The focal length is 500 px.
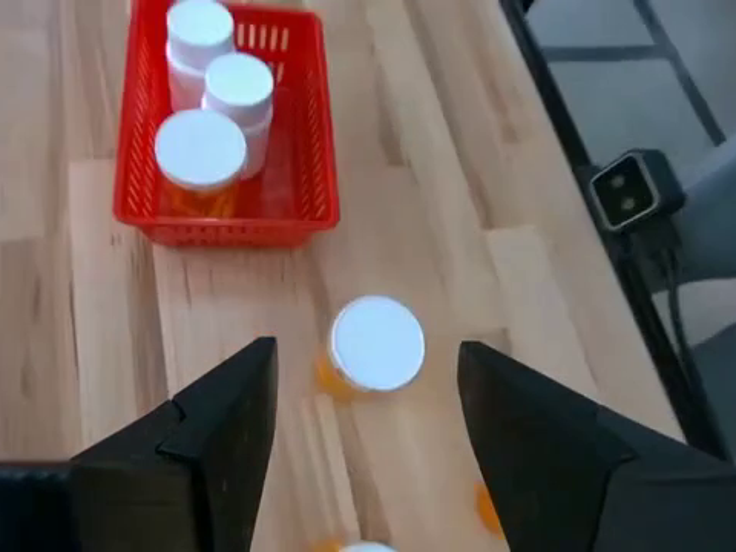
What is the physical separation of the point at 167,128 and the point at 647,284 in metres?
0.34

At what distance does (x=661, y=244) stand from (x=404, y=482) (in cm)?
23.7

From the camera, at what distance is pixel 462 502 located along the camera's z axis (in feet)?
0.92

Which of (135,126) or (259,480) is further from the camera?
(135,126)

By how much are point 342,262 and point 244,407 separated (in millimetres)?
240

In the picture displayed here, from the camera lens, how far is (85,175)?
0.951 feet

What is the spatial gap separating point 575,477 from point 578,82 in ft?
6.54

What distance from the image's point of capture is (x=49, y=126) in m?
0.29

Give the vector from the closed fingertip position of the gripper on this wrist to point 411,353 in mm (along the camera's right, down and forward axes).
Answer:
(18, 16, 125)

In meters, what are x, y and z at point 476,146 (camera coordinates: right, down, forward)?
(0.081, -0.098, 0.382)

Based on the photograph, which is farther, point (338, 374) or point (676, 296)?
point (676, 296)

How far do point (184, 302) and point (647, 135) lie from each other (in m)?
1.91

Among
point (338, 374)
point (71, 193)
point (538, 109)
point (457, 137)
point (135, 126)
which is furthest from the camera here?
point (538, 109)

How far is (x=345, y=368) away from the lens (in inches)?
8.85

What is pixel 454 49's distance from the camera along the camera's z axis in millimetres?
416

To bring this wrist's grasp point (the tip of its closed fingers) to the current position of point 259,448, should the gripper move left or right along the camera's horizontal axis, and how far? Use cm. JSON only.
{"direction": "left", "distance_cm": 2.1}

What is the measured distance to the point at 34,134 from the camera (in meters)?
0.29

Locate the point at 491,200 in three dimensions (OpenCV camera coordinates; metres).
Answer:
(0.088, -0.055, 0.367)

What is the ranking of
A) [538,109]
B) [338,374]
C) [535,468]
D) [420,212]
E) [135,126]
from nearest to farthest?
[535,468], [338,374], [135,126], [420,212], [538,109]

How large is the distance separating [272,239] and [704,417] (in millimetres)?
306

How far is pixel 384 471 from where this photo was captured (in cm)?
27.6

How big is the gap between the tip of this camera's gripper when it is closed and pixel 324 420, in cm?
18.0

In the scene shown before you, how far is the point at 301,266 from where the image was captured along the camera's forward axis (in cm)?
30.8

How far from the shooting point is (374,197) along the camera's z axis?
0.34 m

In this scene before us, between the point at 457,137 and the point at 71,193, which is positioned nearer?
the point at 71,193

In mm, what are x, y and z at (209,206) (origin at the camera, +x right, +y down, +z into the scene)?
(-84, -37, 256)

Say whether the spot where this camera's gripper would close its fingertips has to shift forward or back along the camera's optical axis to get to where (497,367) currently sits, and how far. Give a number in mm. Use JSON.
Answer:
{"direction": "back", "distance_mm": 17}
